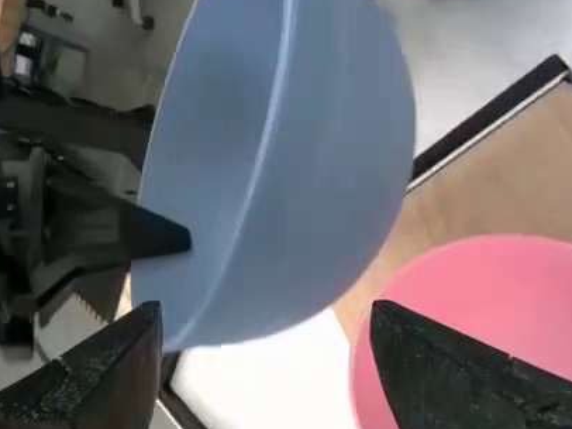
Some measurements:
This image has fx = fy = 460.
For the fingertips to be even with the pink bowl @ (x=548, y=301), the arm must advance 0.108 m.
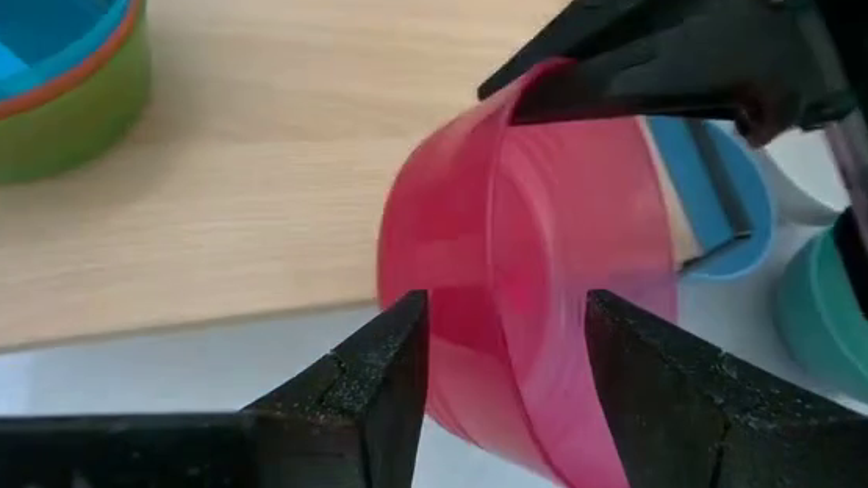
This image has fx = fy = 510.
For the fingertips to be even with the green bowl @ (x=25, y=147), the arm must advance 0.073 m.
